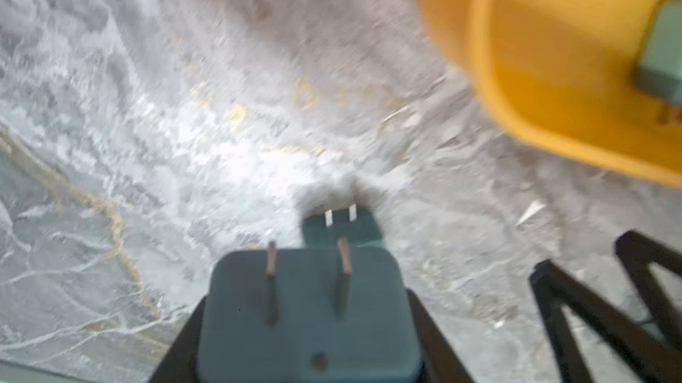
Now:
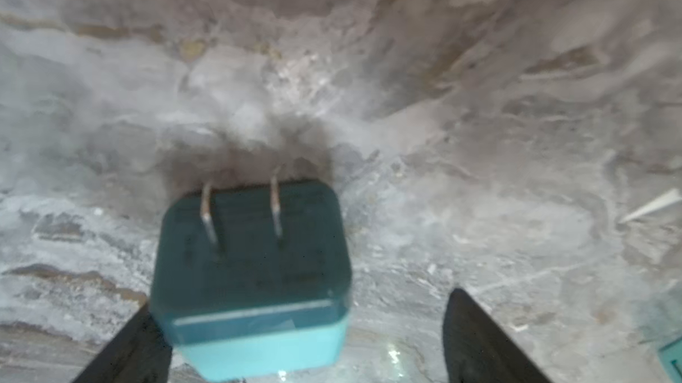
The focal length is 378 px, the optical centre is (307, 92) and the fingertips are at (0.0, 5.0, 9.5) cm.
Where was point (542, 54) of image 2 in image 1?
[441, 141]
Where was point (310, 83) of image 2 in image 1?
[357, 161]
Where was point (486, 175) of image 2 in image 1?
[436, 199]
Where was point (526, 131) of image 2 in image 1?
[446, 174]
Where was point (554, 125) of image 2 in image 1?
[457, 170]
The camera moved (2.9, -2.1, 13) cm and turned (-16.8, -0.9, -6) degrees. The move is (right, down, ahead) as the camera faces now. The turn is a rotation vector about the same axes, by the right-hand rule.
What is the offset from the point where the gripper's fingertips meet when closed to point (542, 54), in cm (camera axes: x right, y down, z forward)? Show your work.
In image 1: (441, 141)
Lens distortion: small
Corrected for the turn = (441, 141) rotated by (16.8, 0.9, 6) degrees = (448, 44)
Disparity in x = 448 − 542 = -94 px
Pixels from centre = 448 − 307 = 141 px
Depth = (focal length × move right − pixels from centre × move ahead) ÷ disparity = (378 × 2.9 − 141 × 13) ÷ (-94) = (1096.2 − 1833) ÷ (-94) = -736.8 ÷ (-94) = 7.8 cm
Right of the camera = (x − centre x) × depth ÷ focal length = (542 − 307) × 7.8 ÷ 378 = 4.8 cm
Down from the camera = (y − centre y) × depth ÷ focal length = (54 − 92) × 7.8 ÷ 378 = -0.8 cm
Offset = (right, down, depth) − fingertips = (4.8, -0.8, 7.8) − (0.0, 5.0, 9.5) = (4.8, -5.8, -1.7) cm
Between the fingers? no
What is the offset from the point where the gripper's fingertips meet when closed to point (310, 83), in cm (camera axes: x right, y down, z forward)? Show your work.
In image 1: (357, 161)
Lens distortion: small
Corrected for the turn = (357, 161) rotated by (16.8, 0.9, 6) degrees = (361, 55)
Disparity in x = 361 − 310 = 51 px
Pixels from centre = 361 − 307 = 54 px
Depth = (focal length × move right − pixels from centre × move ahead) ÷ disparity = (378 × 2.9 − 54 × 13) ÷ 51 = (1096.2 − 702) ÷ 51 = 394.2 ÷ 51 = 7.7 cm
Right of the camera = (x − centre x) × depth ÷ focal length = (310 − 307) × 7.7 ÷ 378 = 0.1 cm
Down from the camera = (y − centre y) × depth ÷ focal length = (83 − 92) × 7.7 ÷ 378 = -0.2 cm
Offset = (right, down, depth) − fingertips = (0.1, -0.2, 7.7) − (0.0, 5.0, 9.5) = (0.1, -5.2, -1.8) cm
Between the fingers? no
